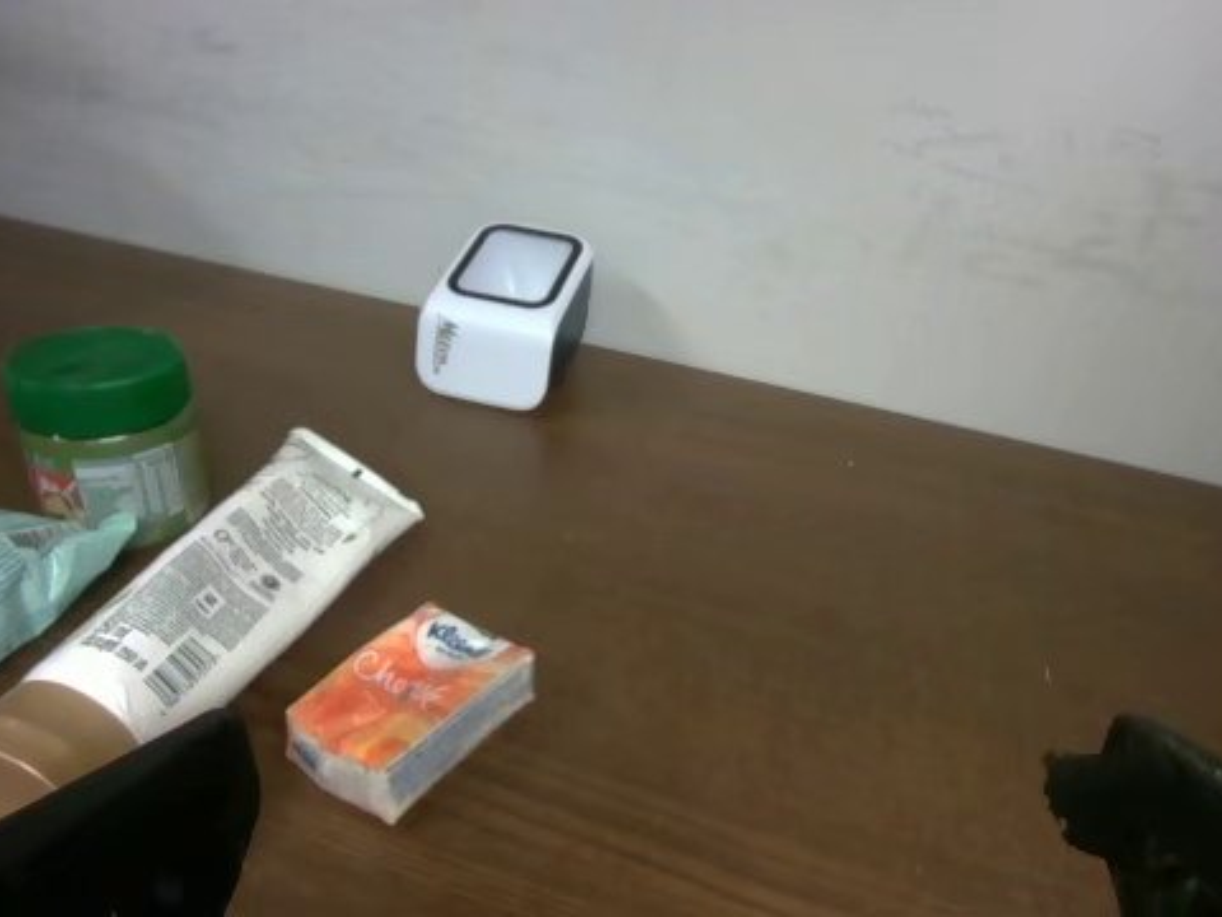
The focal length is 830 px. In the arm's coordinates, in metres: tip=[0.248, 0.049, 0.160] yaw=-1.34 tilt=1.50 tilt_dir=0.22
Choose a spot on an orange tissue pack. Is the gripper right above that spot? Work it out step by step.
Orange tissue pack: at (413, 699)
Going straight down, the gripper lands: below the picture
Offset right in the picture: about -0.070 m
Offset up in the picture: about 0.143 m
Picture right, in the arm's axes = (cos(yaw), sin(yaw)) = (cos(-1.34), sin(-1.34)) = (0.229, -0.973)
Picture up, in the arm's axes = (-sin(yaw), cos(yaw)) = (0.973, 0.229)
Move = offset right * picture right + offset up * picture up = -0.070 * (0.229, -0.973) + 0.143 * (0.973, 0.229) = (0.123, 0.101) m
Goal = tip + move = (0.248, 0.049) + (0.123, 0.101) = (0.371, 0.150) m
Distance to move = sqrt(0.123^2 + 0.101^2) = 0.159 m
Lined up (within 0.02 m)? 0.159 >= 0.02, so no
